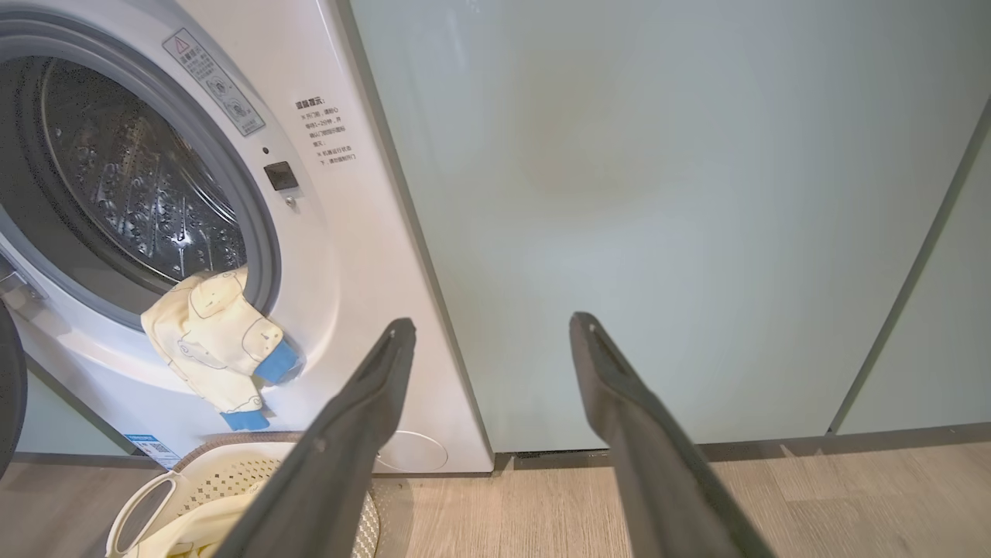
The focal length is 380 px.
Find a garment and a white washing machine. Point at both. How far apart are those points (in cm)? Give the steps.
Garment: at (218, 343), depth ≈ 42.7 cm
White washing machine: at (204, 192), depth ≈ 42.7 cm
Offset across the image ≈ 17.6 cm
Depth offset = 42.7 - 42.7 = 0.0 cm
Straight-line distance = √(offset across the image² + depth offset²) = √(17.6² + 0.0²) = 17.6 cm
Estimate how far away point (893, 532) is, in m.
0.42
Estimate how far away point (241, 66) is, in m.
0.26
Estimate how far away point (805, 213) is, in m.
0.29
